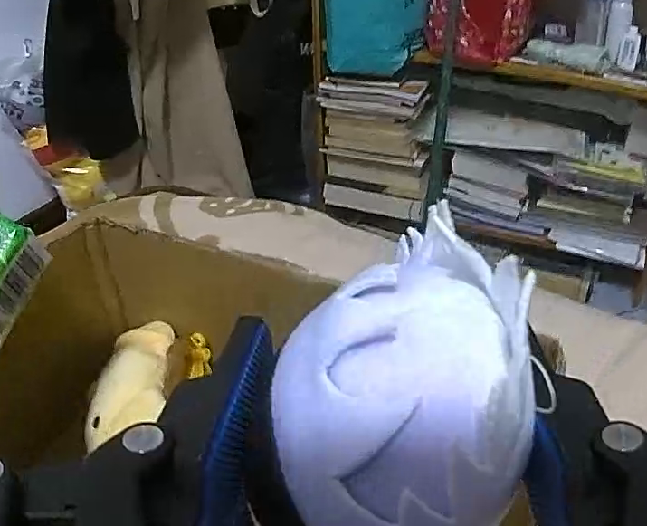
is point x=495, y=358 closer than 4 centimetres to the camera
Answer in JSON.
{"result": false}
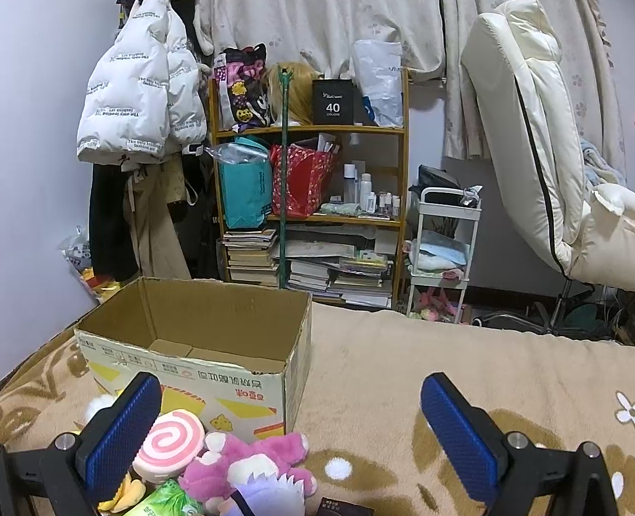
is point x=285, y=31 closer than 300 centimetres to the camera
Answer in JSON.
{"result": true}
